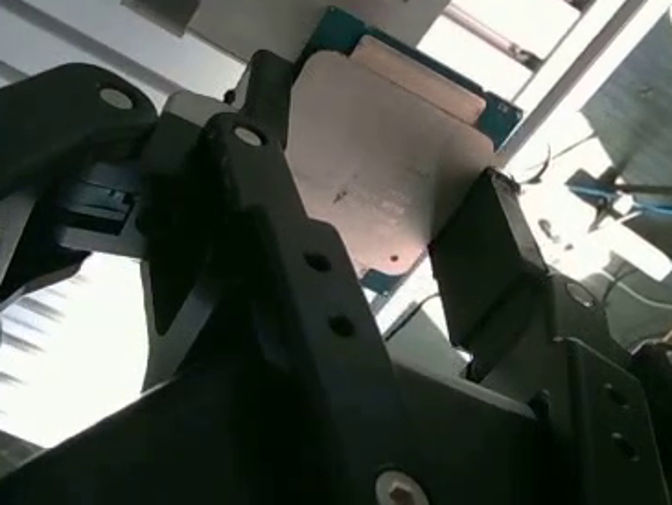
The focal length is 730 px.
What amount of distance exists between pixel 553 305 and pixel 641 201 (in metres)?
1.327

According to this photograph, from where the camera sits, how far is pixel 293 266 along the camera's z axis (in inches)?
3.28

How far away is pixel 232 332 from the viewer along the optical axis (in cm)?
8.8

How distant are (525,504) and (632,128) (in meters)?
1.377

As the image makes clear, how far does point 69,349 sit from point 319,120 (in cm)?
44.2

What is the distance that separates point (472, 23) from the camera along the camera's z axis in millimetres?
377

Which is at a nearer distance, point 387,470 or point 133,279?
point 387,470

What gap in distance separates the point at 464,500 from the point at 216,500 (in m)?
0.026

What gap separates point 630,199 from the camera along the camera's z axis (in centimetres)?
136.2

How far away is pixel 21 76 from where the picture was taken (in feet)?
1.312

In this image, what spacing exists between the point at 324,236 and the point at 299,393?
0.026m

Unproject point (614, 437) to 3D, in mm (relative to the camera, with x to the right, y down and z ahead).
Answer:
(32, 21, 86)

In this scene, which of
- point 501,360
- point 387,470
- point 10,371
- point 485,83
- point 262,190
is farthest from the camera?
point 10,371

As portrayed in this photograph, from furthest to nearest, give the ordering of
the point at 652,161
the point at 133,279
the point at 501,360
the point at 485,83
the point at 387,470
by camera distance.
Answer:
the point at 652,161, the point at 133,279, the point at 485,83, the point at 501,360, the point at 387,470

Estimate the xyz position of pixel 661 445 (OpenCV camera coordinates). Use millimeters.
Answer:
(46, 27, 106)

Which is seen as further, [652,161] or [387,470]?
[652,161]

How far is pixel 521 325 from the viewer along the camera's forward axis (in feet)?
0.391

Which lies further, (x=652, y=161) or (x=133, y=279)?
(x=652, y=161)

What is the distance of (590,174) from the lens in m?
1.385

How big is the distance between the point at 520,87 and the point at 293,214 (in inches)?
13.24

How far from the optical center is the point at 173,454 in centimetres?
6.7

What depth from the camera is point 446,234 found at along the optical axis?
0.151m

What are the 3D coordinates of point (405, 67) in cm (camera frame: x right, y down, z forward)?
(1.3, -3.5, 13.4)
